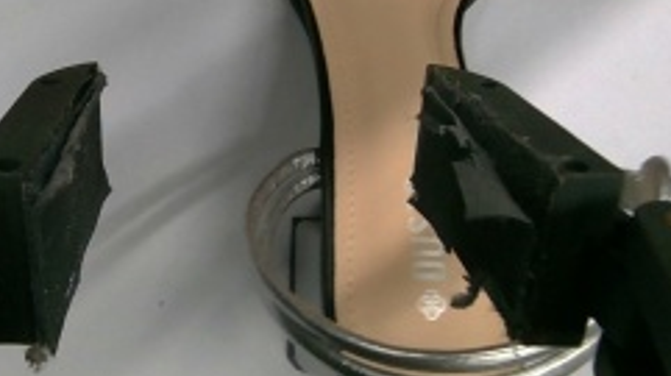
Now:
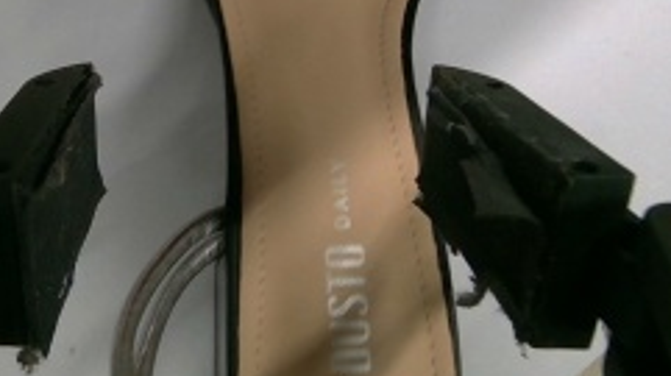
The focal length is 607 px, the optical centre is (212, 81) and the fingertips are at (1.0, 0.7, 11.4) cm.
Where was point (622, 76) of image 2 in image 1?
[631, 96]
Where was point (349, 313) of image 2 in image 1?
[427, 233]
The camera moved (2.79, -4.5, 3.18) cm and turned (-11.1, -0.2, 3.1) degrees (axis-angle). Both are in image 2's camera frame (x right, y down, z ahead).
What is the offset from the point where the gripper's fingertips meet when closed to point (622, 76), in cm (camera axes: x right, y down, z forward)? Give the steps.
Match in image 1: (631, 96)
Lens distortion: small
Corrected for the turn = (631, 96) rotated by (11.1, 0.2, -3.1) degrees = (639, -46)
Parallax in y = -46 - 76 = -122 px
Pixels from centre = -46 - 81 = -127 px
Depth = (focal length * move down - pixels from centre * move ahead) / parallax = (607 * (-4.5) - (-127) * 3.18) / (-122) = (-2731.5 - (-403.86)) / (-122) = -2327.64 / (-122) = 19.1 cm
Right of the camera ≈ 13.1 cm
Down from the camera ≈ -0.2 cm
From the fingertips = (right, down, depth) - fingertips = (13.1, -0.2, 19.1) - (1.0, 0.7, 11.4) = (12.1, -0.9, 7.7) cm
Between the fingers? no
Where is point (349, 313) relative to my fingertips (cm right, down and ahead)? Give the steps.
Match in image 1: (427, 233)
Lens distortion: small
Corrected for the turn = (427, 233) rotated by (11.1, 0.2, -3.1) degrees = (428, 101)
Parallax in y = 101 - 313 = -212 px
Pixels from centre = 101 - 81 = 20 px
Depth = (focal length * move down - pixels from centre * move ahead) / parallax = (607 * (-4.5) - 20 * 3.18) / (-212) = (-2731.5 - 63.6) / (-212) = -2795.1 / (-212) = 13.2 cm
Right of the camera = (x - centre x) * depth / focal length = (349 - 212) * 13.2 / 607 = 3.0 cm
Down from the camera = (y - centre y) * depth / focal length = (313 - 81) * 13.2 / 607 = 5.0 cm
From the fingertips = (right, down, depth) - fingertips = (3.0, 5.0, 13.2) - (1.0, 0.7, 11.4) = (2.0, 4.3, 1.8) cm
Between the fingers? no
